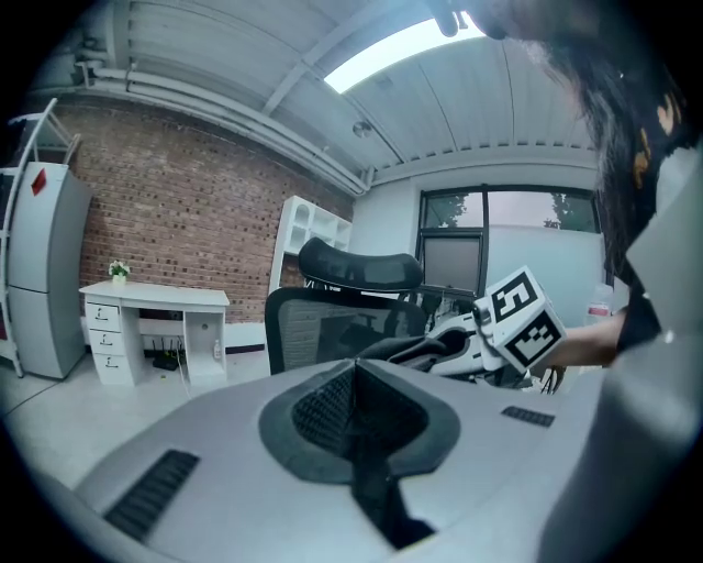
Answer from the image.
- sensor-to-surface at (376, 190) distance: 2.54 m
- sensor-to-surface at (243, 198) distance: 1.54 m
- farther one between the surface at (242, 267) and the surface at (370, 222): The surface at (370, 222)
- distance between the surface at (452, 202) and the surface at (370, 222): 1.27 m
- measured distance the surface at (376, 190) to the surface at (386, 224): 0.68 m
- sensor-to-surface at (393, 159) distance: 2.09 m
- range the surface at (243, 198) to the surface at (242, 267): 0.78 m
